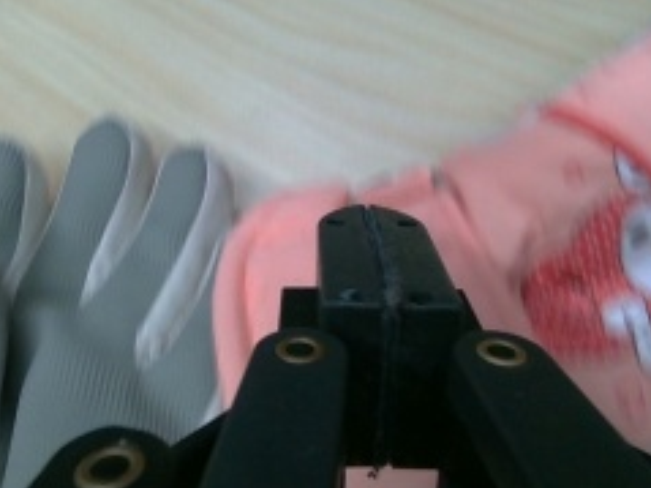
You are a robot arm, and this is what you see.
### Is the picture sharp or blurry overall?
Somewhat blurry and soft

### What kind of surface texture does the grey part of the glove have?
Fine ribbed lines

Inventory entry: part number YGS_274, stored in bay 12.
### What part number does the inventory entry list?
YGS_274

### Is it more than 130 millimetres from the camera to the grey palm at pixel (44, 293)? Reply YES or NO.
YES

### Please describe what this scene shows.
A black gripper with brass-coloured rings at its joints reaches in from the bottom of the view. A grey and white glove lies on the left, and a pink fabric item with a red and white printed design lies on the right. Both rest on a pale surface with a wood-grain look.

